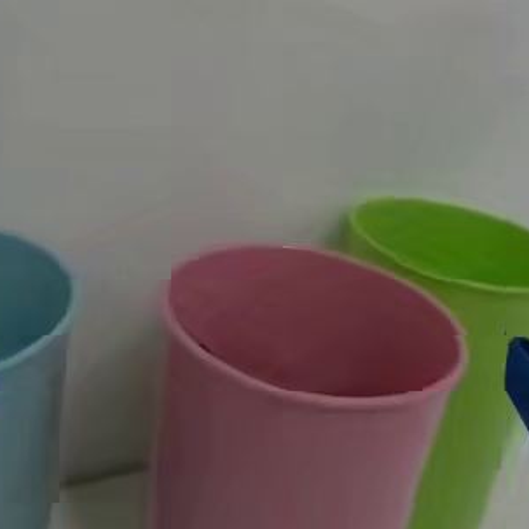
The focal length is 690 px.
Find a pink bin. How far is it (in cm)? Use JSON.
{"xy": [294, 437], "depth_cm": 29.8}
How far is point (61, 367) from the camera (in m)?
0.330
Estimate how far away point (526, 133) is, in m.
0.605
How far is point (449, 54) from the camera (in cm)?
54.0
